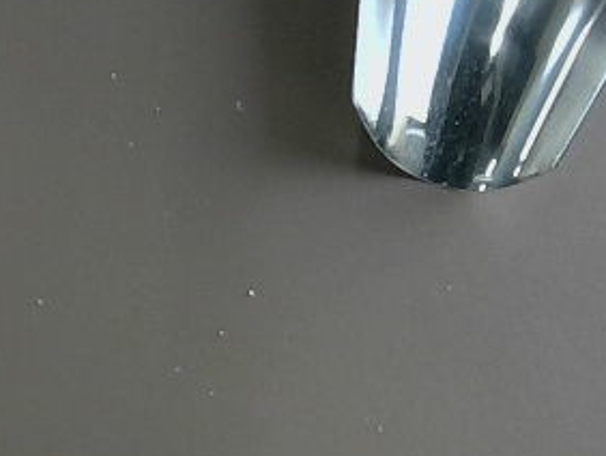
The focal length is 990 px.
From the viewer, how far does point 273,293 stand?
1.094 feet

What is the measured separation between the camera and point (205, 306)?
0.335 meters

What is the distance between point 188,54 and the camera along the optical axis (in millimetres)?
345

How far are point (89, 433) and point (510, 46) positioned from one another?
189 mm

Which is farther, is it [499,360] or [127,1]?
[127,1]

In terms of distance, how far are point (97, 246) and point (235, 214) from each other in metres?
0.048

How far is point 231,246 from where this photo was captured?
1.103ft

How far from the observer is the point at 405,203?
33.4 centimetres

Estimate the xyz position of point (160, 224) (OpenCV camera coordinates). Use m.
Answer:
(-0.048, -0.001, 0.339)

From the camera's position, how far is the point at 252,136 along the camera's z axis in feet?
1.116

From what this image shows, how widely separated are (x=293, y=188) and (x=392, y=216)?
1.37 inches

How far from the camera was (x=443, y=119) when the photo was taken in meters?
0.328

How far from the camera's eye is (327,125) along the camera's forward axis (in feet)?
1.111

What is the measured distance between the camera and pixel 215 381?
13.06 inches

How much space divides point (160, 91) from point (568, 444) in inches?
7.13

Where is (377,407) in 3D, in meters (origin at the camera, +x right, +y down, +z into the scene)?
(0.025, 0.060, 0.327)

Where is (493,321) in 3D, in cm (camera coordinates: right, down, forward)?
(6.3, 3.1, 32.7)

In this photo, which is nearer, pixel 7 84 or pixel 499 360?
pixel 499 360

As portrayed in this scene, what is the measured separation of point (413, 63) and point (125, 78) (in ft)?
0.323

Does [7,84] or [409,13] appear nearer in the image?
[409,13]

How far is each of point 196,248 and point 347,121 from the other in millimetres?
66
